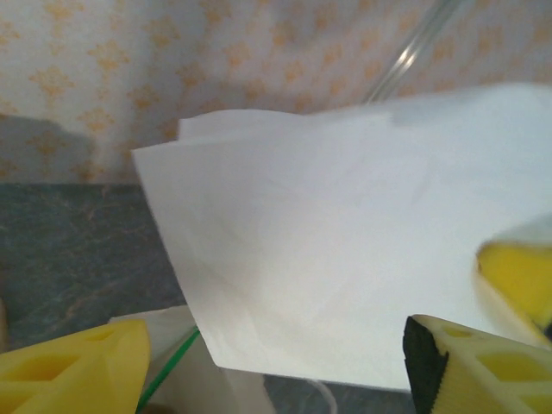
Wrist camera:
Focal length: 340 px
[INFO] the point at 20,60 depth: 48.4cm.
[INFO] the point at 27,228 depth: 58.0cm.
[INFO] the point at 409,249 depth: 17.0cm.
[INFO] the point at 72,139 depth: 61.5cm.
[INFO] the point at 164,42 depth: 55.7cm.
[INFO] the point at 376,344 depth: 17.6cm.
